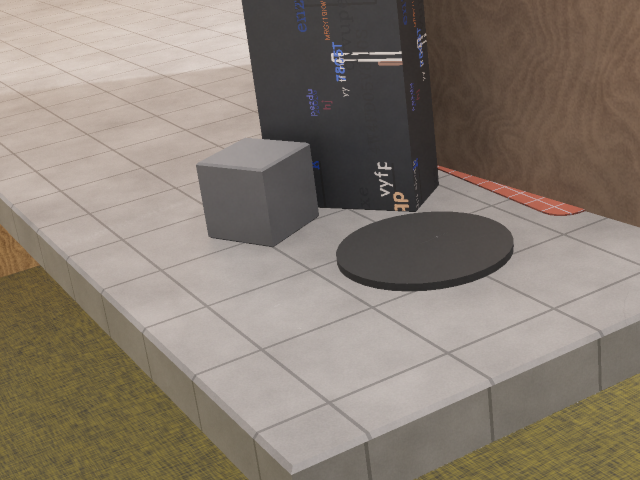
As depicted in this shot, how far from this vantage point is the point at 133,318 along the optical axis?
0.509 meters

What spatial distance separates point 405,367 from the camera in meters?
0.435

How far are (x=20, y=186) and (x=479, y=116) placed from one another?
312 mm

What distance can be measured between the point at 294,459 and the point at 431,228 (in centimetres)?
20.1

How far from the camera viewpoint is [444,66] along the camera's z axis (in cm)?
61.7

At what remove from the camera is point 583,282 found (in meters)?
0.485

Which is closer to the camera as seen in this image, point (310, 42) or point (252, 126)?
point (310, 42)

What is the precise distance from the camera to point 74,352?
1.901 m

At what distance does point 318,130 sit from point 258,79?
44mm

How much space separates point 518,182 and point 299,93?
0.131 meters

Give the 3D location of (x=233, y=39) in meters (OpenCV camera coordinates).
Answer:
(-0.086, -0.200, 1.072)

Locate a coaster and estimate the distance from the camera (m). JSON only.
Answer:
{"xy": [425, 251], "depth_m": 0.528}

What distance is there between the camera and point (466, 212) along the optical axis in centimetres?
57.9

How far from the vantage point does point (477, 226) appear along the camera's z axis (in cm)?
54.9

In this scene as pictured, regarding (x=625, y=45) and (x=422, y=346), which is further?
(x=625, y=45)

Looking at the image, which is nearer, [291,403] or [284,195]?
[291,403]

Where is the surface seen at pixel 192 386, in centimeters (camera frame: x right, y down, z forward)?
(-5.4, 6.2, 45.3)

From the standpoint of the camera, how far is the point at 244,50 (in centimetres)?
101.9
